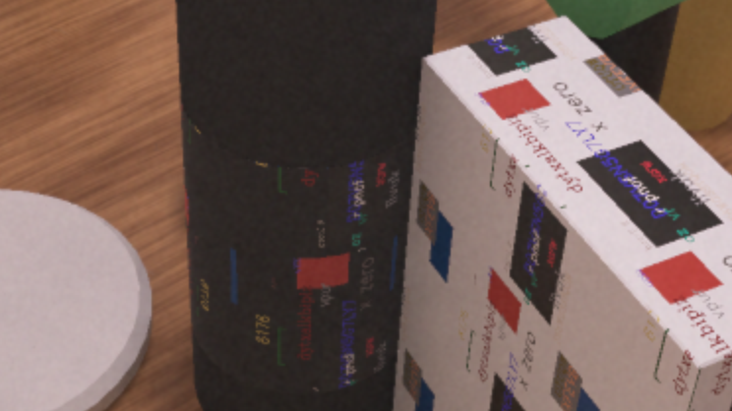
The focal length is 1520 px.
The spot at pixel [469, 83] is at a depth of 488 mm.
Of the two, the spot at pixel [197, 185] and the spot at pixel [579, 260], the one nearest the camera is the spot at pixel [579, 260].
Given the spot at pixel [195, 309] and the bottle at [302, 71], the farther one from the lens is the spot at pixel [195, 309].
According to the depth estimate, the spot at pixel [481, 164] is 483 mm from the camera.
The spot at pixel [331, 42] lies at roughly 468 mm from the camera.
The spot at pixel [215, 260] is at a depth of 549 mm.
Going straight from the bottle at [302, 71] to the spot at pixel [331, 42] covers 14 mm.
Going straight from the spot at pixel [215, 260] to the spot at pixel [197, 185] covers 31 mm.
